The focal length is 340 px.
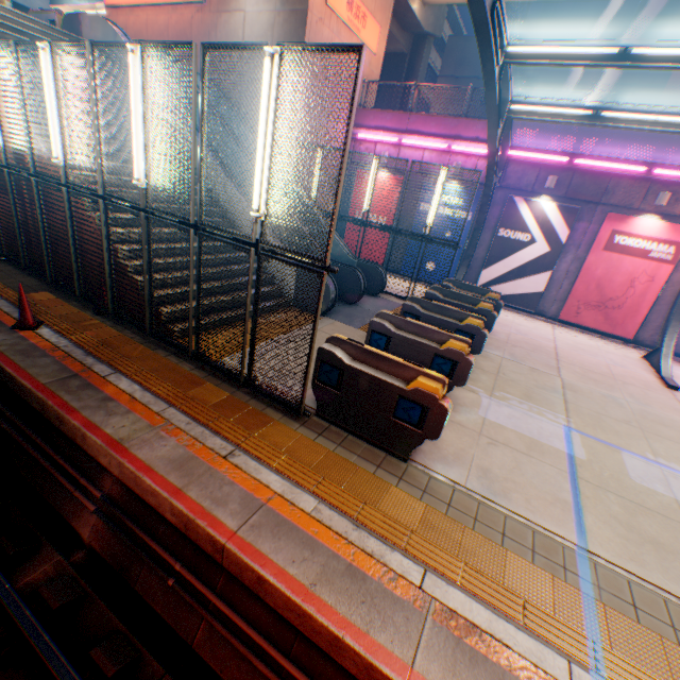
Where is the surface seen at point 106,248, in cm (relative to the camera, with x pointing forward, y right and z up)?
(693, -476, 187)

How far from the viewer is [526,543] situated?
4184mm

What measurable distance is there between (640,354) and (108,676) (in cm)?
1681

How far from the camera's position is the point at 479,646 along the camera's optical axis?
3.09 meters

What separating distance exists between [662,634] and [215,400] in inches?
240

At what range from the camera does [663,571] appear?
4.16m

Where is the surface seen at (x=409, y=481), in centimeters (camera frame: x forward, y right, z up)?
(475, 97, -198)

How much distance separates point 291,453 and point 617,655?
392 centimetres

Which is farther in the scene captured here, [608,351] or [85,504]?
[608,351]

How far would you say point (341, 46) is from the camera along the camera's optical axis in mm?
3674

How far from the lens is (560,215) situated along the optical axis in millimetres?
13422

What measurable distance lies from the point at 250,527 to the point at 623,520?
513 centimetres

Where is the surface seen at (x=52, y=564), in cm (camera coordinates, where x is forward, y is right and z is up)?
(411, -348, -272)

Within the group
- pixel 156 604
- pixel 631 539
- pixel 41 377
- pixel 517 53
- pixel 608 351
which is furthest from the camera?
pixel 608 351

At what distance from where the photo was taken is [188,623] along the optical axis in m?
3.75

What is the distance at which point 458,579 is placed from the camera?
3.60 m

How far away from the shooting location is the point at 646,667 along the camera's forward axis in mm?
3170

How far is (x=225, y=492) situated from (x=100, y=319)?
18.3ft

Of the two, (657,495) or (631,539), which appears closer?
(631,539)

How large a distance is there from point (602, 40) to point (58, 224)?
125 ft

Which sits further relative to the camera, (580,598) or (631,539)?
(631,539)

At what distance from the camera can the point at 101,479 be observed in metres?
4.57

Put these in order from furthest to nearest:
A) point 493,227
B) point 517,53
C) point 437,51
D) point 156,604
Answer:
point 437,51, point 493,227, point 517,53, point 156,604
